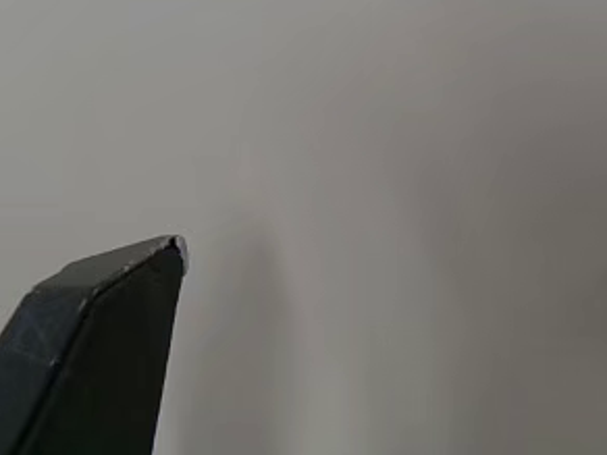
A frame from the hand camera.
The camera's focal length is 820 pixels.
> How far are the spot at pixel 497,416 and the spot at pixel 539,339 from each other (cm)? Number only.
1.3
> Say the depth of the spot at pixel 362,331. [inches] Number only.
5.0
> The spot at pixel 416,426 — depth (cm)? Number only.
11.8
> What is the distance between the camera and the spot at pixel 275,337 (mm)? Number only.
130
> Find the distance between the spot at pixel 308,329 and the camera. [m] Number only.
0.129
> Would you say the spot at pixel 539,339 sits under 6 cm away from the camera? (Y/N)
N.
